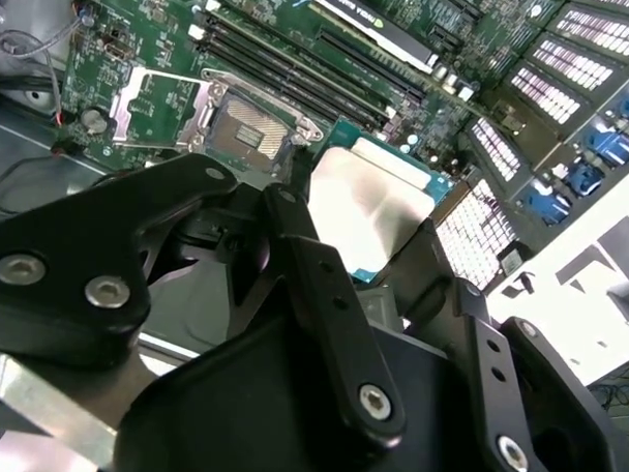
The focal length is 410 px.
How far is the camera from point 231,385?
0.213ft

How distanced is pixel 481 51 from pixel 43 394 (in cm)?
31.2

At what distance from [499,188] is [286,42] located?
6.84 inches

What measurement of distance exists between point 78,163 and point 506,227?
1.073ft

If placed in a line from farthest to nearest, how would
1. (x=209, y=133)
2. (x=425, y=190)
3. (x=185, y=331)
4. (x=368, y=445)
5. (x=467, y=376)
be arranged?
(x=209, y=133), (x=185, y=331), (x=425, y=190), (x=467, y=376), (x=368, y=445)

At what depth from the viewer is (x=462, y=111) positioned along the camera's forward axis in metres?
0.309

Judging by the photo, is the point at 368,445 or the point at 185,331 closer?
the point at 368,445

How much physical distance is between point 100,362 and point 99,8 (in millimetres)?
296

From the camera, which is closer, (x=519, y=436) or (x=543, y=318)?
(x=519, y=436)

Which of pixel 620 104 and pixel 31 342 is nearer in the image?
pixel 31 342

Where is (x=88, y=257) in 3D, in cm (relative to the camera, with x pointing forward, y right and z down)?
(7.2, -4.0, 0.4)

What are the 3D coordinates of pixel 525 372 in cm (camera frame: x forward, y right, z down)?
(10.8, 5.6, 3.6)

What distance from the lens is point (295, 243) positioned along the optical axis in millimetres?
94

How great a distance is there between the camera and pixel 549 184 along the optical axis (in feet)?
0.719

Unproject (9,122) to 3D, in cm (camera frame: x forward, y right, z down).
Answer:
(33.0, -24.7, -9.2)

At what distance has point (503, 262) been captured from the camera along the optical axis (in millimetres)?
223

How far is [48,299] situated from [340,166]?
0.339 feet

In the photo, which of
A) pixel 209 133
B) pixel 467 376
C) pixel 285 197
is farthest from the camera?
pixel 209 133

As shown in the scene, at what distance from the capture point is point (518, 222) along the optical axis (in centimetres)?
23.0

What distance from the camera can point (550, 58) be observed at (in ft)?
0.827

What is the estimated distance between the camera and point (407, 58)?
0.224m

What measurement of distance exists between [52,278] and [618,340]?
59.3cm

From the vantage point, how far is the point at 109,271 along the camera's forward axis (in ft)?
0.234
